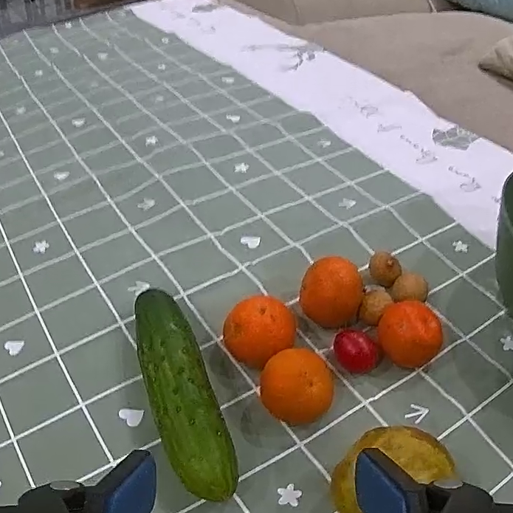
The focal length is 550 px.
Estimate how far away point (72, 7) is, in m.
2.228
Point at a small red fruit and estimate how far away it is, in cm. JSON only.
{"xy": [356, 351], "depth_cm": 34.1}
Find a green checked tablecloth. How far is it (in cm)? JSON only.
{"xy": [74, 191], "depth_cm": 48.0}
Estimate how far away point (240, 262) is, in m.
0.417
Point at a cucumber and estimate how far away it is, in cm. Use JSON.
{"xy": [184, 393], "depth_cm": 29.9}
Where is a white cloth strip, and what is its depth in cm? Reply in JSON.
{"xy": [325, 81], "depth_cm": 64.3}
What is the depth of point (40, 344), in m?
0.363
